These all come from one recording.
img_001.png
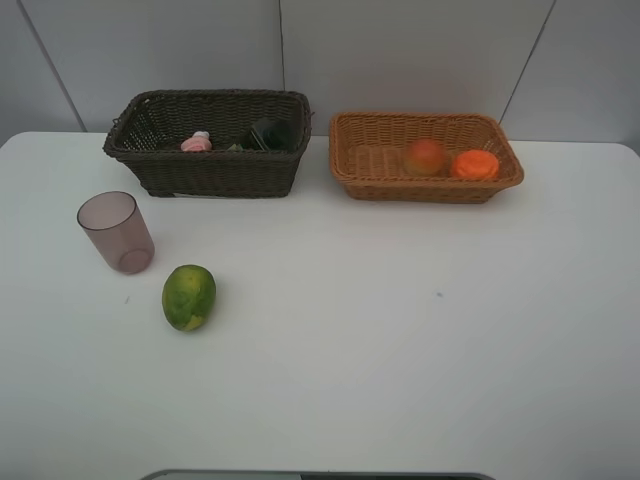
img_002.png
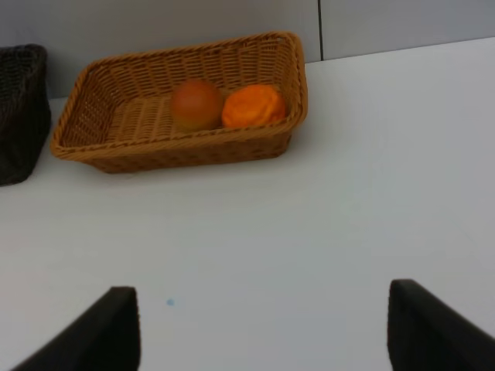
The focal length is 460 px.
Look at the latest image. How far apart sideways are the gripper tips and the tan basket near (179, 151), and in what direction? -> Roughly 3.1 inches to the left.
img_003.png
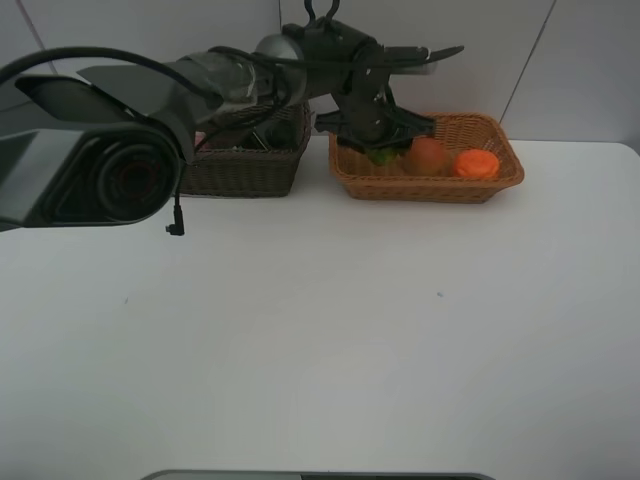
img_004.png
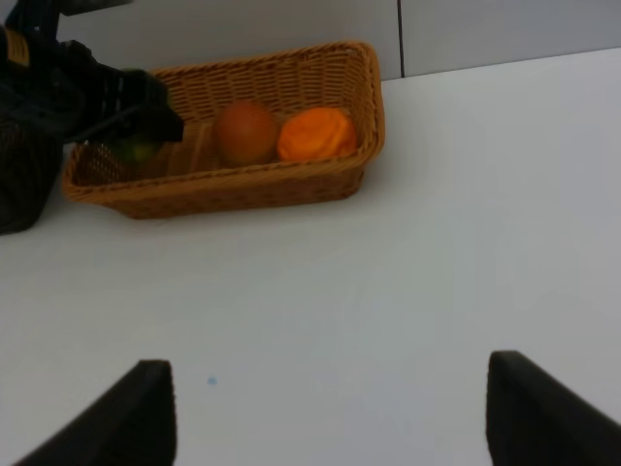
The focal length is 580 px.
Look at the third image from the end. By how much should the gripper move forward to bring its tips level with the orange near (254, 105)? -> About 16.2 inches, forward only.
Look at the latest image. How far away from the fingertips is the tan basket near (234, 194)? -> Close to 16.2 inches.
